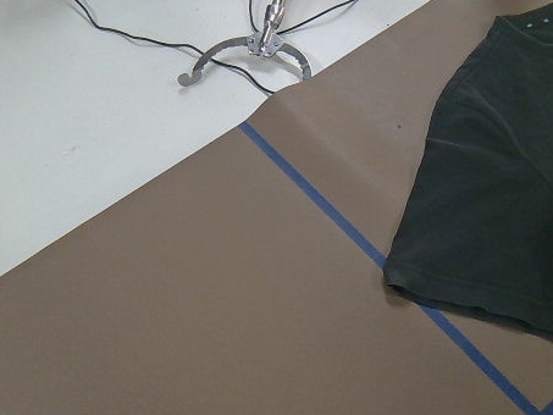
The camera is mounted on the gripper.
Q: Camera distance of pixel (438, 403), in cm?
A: 43.4 cm or so.
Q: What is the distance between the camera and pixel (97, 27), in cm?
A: About 88.4 cm.
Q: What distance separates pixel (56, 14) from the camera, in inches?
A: Maybe 35.9 in.
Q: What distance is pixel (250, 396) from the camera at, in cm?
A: Looks like 45.5 cm.
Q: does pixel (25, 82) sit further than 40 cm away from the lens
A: yes
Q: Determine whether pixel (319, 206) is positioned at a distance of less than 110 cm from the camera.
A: yes
